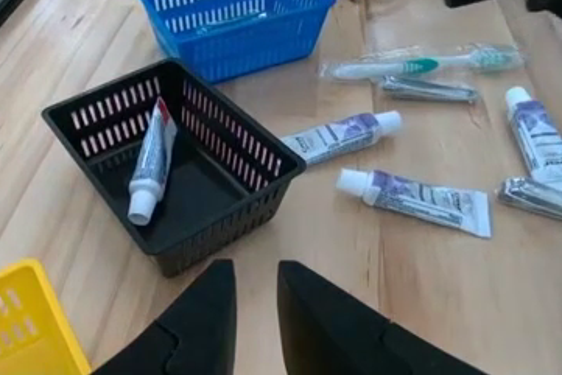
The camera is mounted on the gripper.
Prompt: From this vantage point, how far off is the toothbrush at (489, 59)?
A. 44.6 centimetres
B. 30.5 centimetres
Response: A

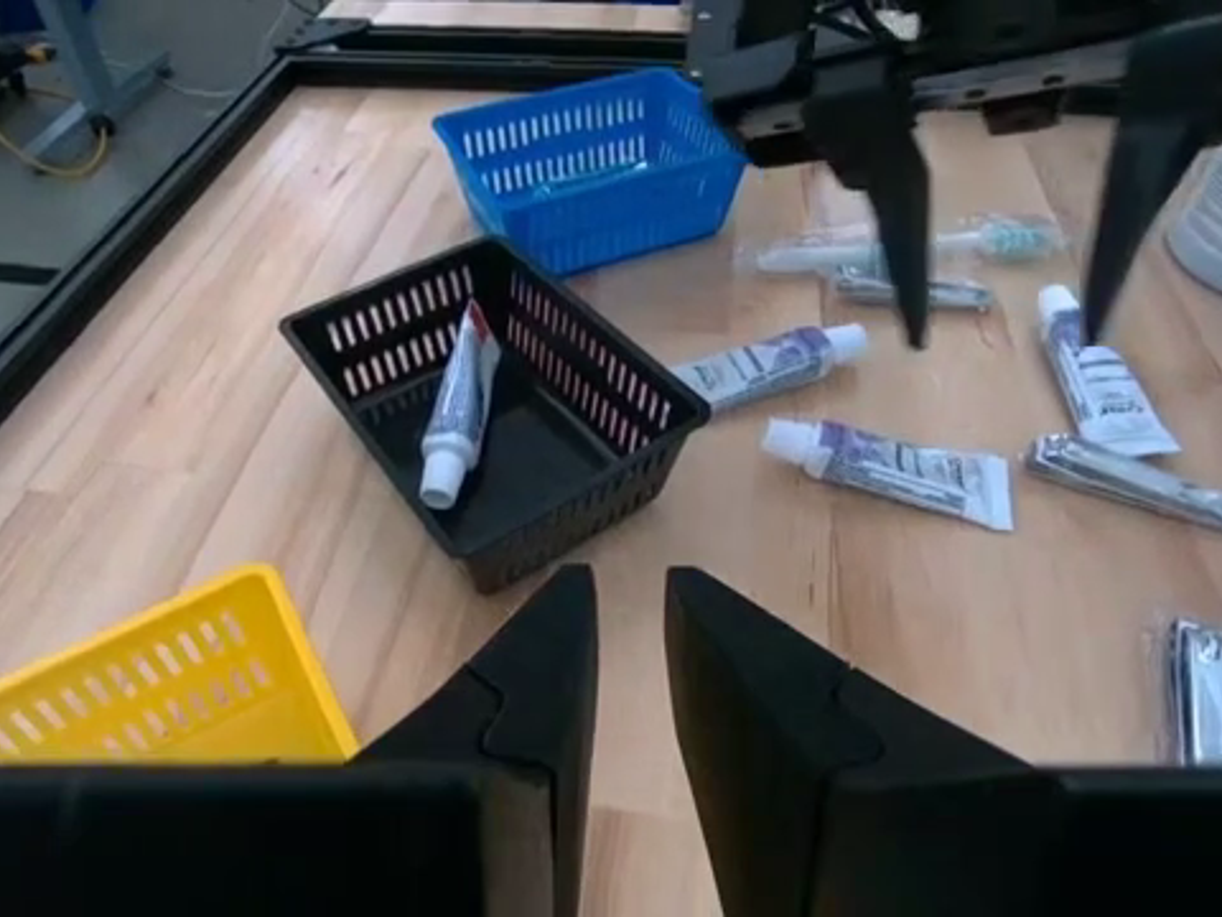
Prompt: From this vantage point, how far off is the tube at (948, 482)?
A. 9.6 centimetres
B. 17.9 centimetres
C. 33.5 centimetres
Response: C

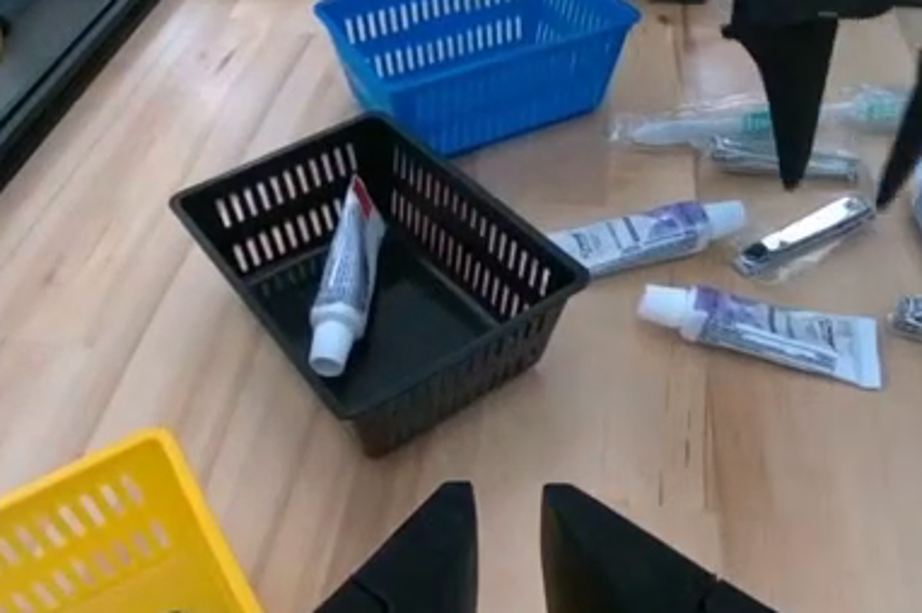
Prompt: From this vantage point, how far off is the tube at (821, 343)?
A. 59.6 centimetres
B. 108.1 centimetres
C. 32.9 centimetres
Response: C

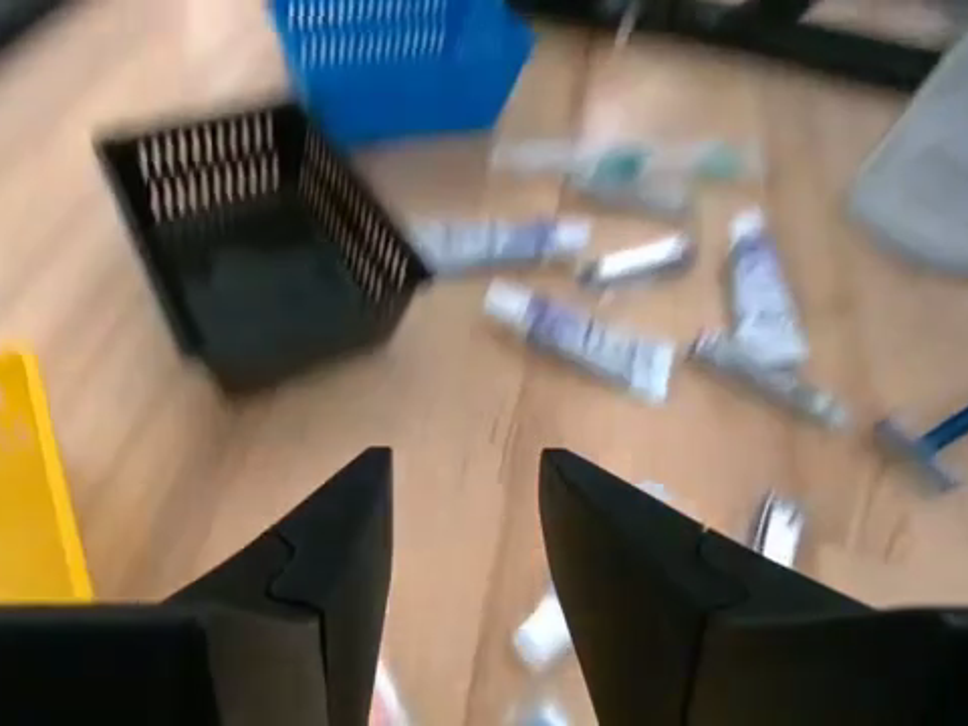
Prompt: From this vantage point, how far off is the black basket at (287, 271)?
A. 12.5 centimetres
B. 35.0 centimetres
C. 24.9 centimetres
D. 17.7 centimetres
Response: B

